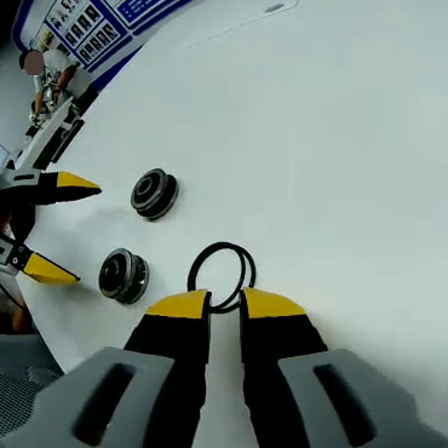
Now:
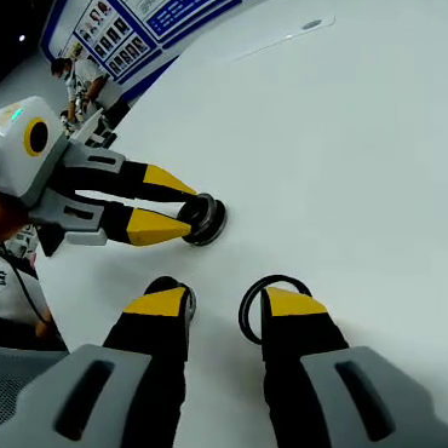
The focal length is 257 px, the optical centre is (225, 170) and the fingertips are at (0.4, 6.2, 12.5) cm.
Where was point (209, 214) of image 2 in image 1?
[160, 188]
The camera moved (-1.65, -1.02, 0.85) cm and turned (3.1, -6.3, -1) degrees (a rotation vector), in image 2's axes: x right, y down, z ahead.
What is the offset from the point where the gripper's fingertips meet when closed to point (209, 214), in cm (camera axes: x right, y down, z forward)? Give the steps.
Match in image 1: (160, 188)
Lens distortion: too large to triangulate
Depth: about 19.6 cm
Right of the camera = (x - centre x) * depth / focal length = (209 - 225) * 19.6 / 257 = -1.2 cm
Down from the camera = (y - centre y) * depth / focal length = (214 - 170) * 19.6 / 257 = 3.4 cm
From the fingertips = (right, down, depth) - fingertips = (-1.2, 3.4, 19.6) - (0.4, 6.2, 12.5) = (-1.6, -2.8, 7.1) cm
Between the fingers? no
